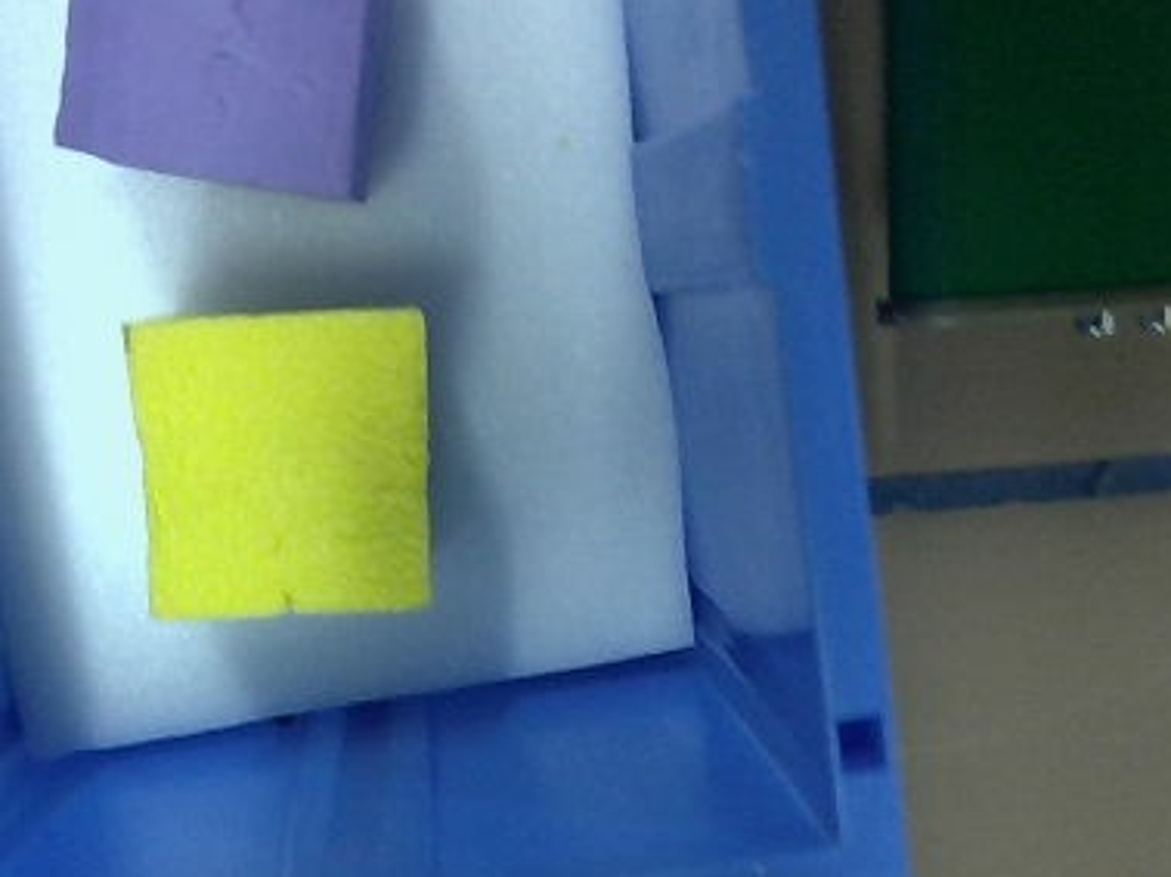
What's the distance to the purple block at [227, 35] from the camera position, in inches? ~12 in
Does the yellow block at [283, 463] measure wider than 5 in across? Answer yes or no. No
Give me the range from the camera to the yellow block at [283, 463]. (in inches) ~12 in
